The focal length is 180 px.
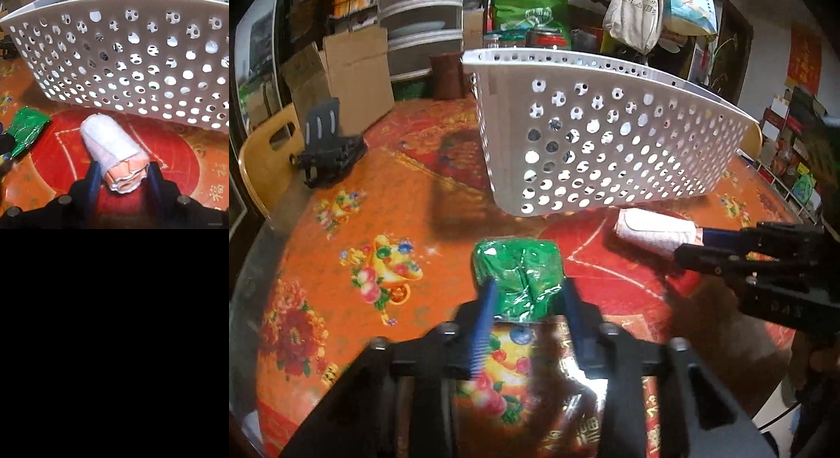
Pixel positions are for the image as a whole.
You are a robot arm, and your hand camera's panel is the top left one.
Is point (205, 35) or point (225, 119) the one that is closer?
point (205, 35)

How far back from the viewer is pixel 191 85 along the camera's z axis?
0.111 m

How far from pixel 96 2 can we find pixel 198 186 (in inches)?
5.99

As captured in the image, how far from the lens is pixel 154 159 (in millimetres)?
149

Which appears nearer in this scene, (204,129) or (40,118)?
(204,129)

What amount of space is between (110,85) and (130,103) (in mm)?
27

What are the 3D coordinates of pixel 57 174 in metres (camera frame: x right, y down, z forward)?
(-0.055, 0.056, 0.152)

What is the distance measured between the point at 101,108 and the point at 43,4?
15.9 centimetres

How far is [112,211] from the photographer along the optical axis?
0.123 m

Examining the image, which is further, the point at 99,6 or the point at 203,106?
the point at 203,106

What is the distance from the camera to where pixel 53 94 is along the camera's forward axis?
19.4 cm

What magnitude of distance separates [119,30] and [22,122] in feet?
0.477

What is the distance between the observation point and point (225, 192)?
114 mm

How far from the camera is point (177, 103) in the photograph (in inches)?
5.17

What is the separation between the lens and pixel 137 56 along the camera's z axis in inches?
4.28

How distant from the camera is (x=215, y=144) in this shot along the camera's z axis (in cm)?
14.7

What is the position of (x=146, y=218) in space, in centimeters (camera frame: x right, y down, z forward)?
(2.4, 7.9, 11.5)
